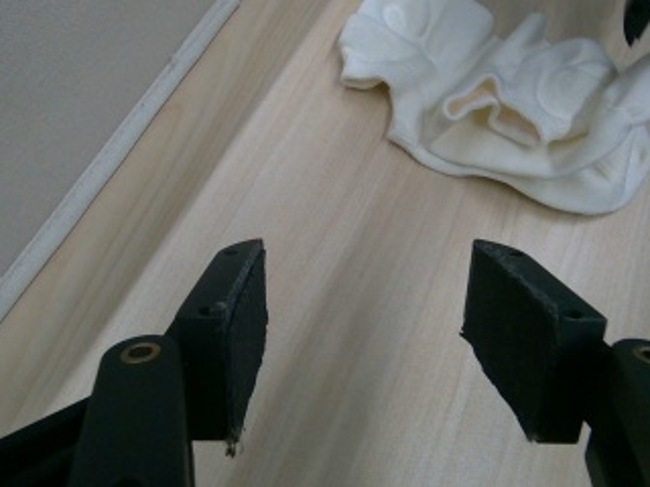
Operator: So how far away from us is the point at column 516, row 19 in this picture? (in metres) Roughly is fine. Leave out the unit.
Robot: 0.22
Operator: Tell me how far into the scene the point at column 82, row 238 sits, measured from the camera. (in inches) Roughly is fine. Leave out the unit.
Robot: 7
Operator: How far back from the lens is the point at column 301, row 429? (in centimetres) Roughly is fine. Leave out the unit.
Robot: 15
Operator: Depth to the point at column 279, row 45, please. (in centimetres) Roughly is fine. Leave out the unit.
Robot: 21
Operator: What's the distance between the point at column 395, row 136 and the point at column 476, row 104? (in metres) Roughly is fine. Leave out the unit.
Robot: 0.04
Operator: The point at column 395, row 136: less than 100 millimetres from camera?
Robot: no
